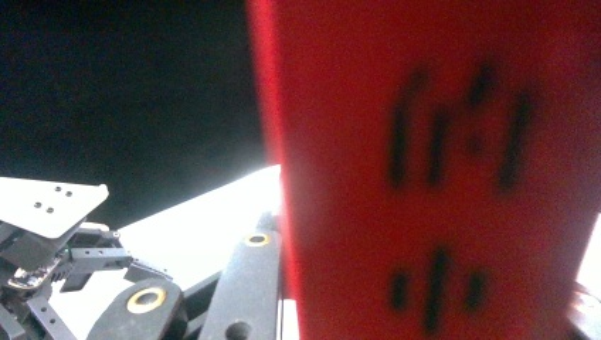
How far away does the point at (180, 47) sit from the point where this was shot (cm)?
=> approx. 108 centimetres
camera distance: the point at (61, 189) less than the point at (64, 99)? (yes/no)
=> yes
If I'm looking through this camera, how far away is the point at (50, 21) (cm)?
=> approx. 85 centimetres
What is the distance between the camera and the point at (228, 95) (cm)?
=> approx. 124 centimetres
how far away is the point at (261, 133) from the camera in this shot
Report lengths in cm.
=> approx. 139 centimetres
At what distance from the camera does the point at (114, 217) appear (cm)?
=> approx. 106 centimetres
